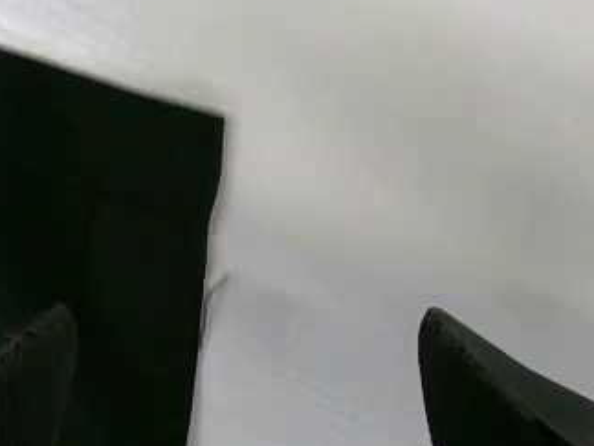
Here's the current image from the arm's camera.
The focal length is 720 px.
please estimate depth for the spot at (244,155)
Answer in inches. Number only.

8.7

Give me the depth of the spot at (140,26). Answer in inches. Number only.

8.4

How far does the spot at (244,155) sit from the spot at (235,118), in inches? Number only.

0.5

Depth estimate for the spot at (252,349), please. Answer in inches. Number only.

9.0

